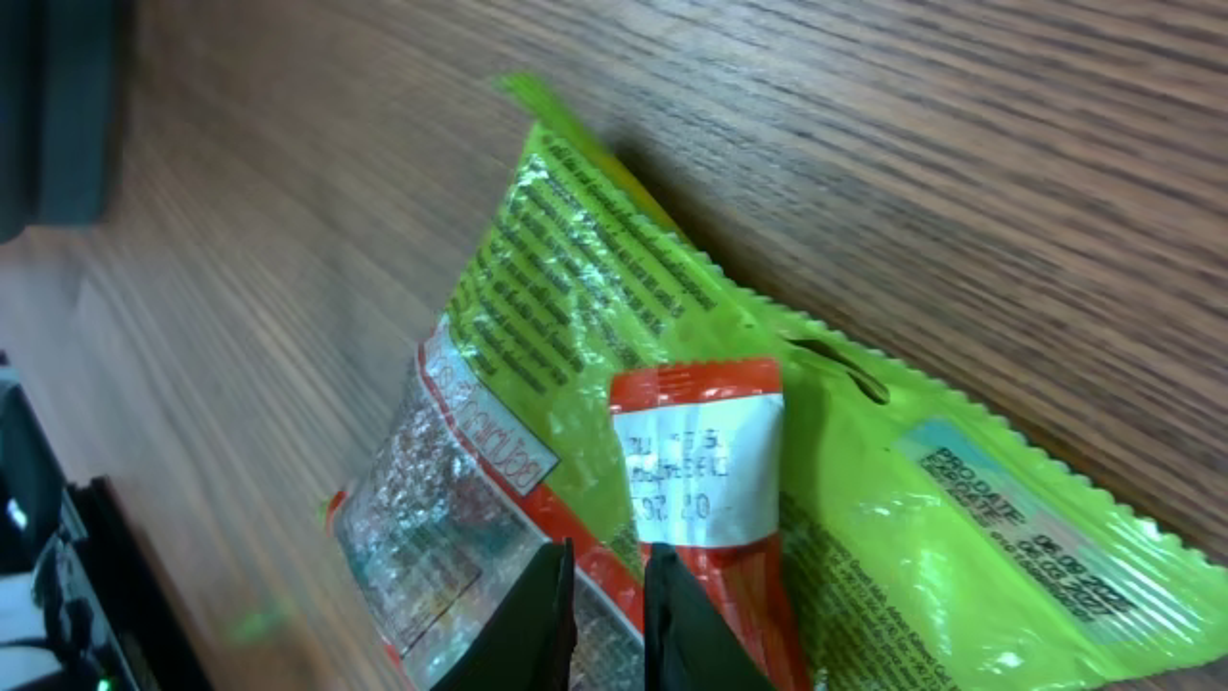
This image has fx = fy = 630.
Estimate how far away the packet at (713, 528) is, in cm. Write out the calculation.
Physical span ~ 2.6 cm
Edges: (638, 536), (777, 523)
Apparent span = sqrt((777 - 638)**2 + (536 - 523)**2) = 140 px
Depth = focal length * physical span / apparent span = 630 * 2.6 / 140 = 11.7 cm
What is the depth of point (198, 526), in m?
0.308
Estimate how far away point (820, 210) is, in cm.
11.5
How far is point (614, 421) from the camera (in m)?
0.120
